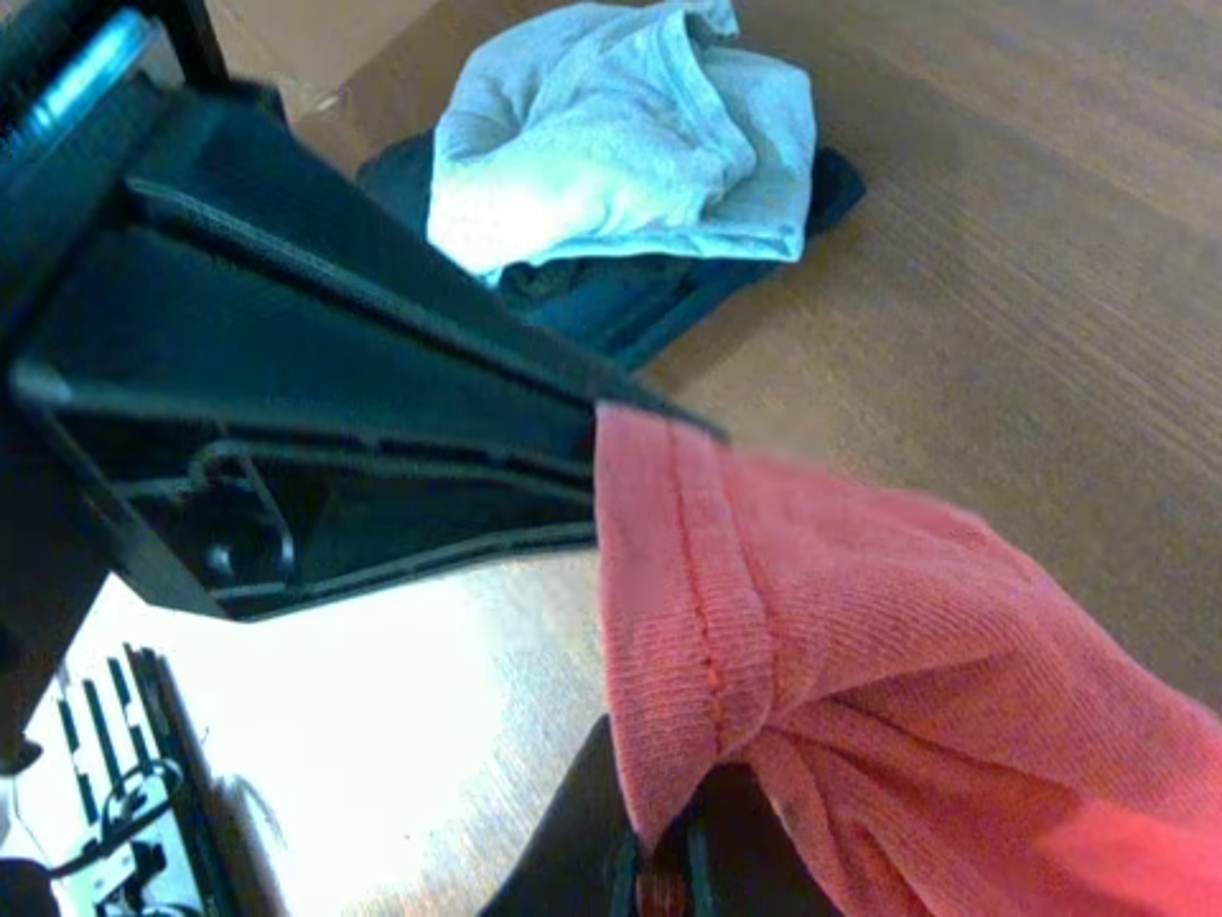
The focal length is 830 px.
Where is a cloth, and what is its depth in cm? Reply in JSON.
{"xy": [627, 131], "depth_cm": 41.4}
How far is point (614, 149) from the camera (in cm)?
40.7
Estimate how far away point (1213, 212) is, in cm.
40.7
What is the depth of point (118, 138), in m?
0.094
